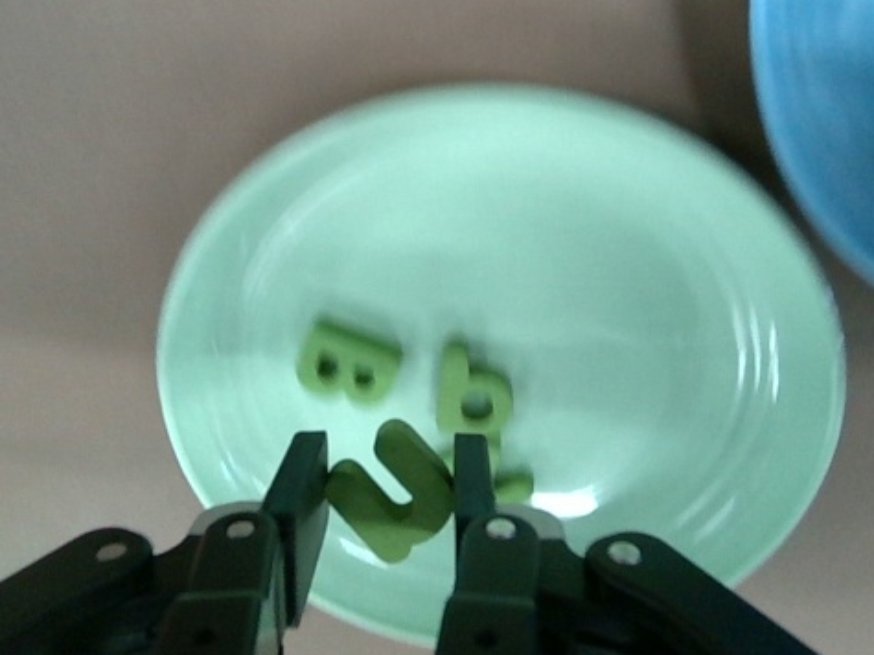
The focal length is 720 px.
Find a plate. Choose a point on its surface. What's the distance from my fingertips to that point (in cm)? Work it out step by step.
Where the fingertips would meet: pixel (388, 500), depth ≈ 16.4 cm
Plate: pixel (547, 230), depth ≈ 20.8 cm
Ahead = object depth - fingertip depth = 20.8 - 16.4 = 4.4 cm
Right of the fingertips ≈ 4.4 cm
Down from the fingertips ≈ -6.2 cm
Straight-line distance = √(ahead² + right² + down²) = √(4.4² + 4.4² + (-6.2)²) = 8.8 cm
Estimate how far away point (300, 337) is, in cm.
23.1
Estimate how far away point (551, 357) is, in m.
0.226
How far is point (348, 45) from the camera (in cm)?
19.7
